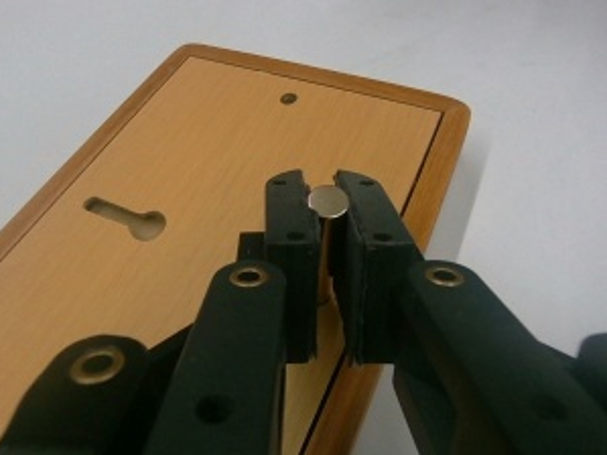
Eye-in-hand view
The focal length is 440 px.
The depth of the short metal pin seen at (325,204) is 10 centimeters.
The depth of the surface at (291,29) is 23 centimeters.
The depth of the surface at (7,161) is 19 centimeters.
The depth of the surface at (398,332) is 8 centimeters.
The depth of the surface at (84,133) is 20 centimeters.
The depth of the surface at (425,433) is 7 centimeters.
